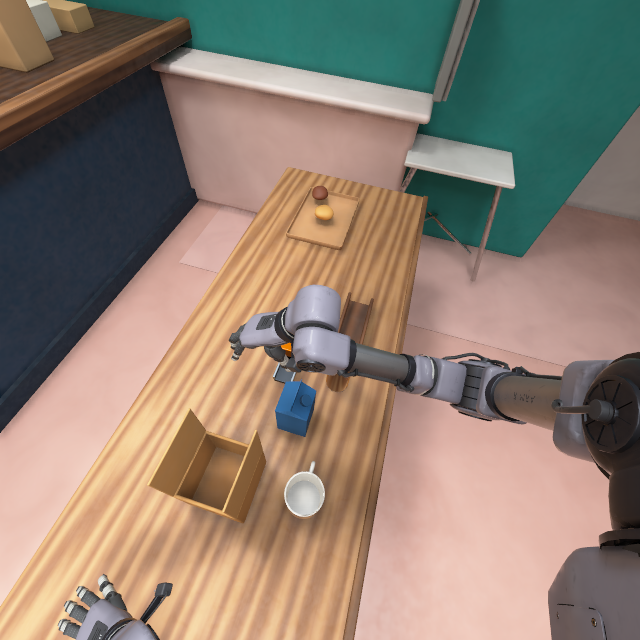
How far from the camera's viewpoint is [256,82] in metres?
1.92

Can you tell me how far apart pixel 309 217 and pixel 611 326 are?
2284 millimetres

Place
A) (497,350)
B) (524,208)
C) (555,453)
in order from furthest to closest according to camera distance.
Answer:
(524,208)
(497,350)
(555,453)

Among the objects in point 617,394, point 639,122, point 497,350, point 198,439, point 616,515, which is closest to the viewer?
point 616,515

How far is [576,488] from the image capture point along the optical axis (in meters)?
1.69

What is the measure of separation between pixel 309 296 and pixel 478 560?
1660 mm

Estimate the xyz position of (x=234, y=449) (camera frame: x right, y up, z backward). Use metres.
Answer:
(-0.234, -0.354, -0.904)

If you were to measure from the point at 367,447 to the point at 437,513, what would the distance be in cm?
91.8

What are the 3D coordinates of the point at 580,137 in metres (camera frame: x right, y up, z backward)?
(1.524, 1.068, -1.934)

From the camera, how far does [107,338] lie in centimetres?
201.9

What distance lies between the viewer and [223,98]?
2092 millimetres

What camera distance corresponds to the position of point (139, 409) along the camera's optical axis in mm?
1009

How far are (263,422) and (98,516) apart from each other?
1.534 feet

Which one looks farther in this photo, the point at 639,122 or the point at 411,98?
the point at 639,122

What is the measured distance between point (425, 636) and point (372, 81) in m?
2.81

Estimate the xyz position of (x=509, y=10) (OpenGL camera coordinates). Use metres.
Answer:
(0.927, 1.515, -1.618)

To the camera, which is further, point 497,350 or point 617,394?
point 497,350

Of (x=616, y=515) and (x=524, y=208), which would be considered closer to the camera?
(x=616, y=515)

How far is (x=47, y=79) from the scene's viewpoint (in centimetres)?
149.7

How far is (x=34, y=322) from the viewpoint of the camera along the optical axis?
172.3 centimetres

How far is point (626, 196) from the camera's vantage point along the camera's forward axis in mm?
2941

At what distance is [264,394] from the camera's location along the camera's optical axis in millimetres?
1062

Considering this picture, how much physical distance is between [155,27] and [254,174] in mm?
964
